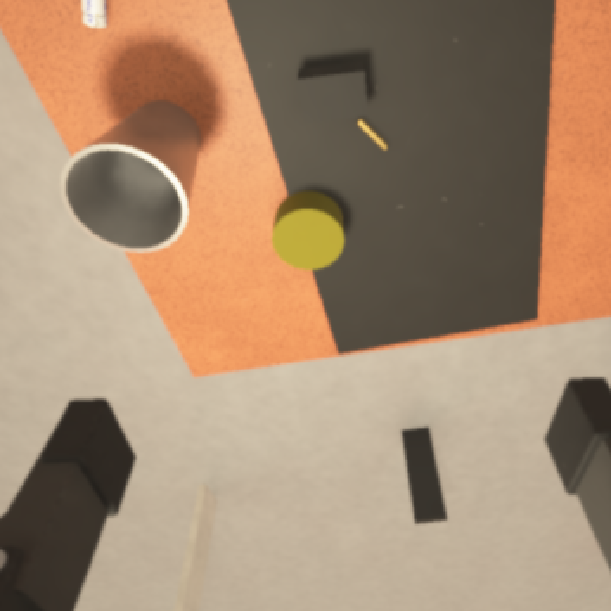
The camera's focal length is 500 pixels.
To be level with the driver bit, the gripper must still advance 298 mm.
Measured along the approach axis, the fingertips are short of the cap by 273 mm.
To line the gripper up with the cup, it needs to move 143 mm to the left.
The arm's lateral step to align the jaws with the cap is 17 mm to the left.
For alignment with the driver bit, the direction of travel is right.
The distance from the fingertips to the point at (284, 257) is 310 mm.
